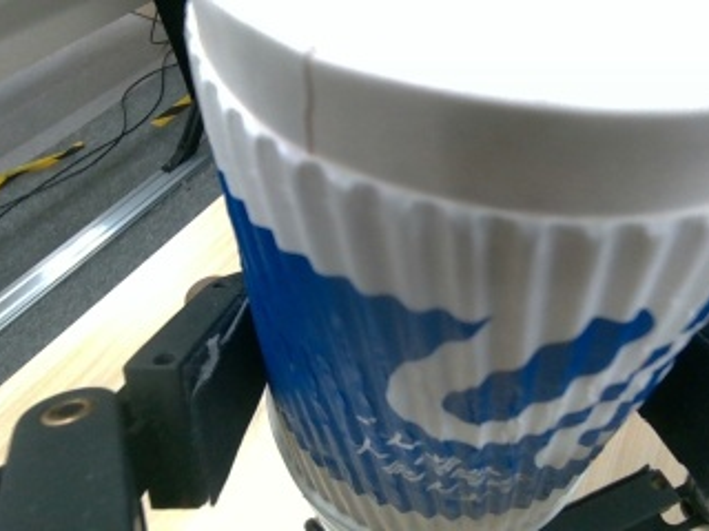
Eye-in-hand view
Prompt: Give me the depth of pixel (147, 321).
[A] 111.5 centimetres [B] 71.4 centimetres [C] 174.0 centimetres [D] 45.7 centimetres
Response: D

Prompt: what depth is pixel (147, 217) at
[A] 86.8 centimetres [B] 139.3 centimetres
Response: B

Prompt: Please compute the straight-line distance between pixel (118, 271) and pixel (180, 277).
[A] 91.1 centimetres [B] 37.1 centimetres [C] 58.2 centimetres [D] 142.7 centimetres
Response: A

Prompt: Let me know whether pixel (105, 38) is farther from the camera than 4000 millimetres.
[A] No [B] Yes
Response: A

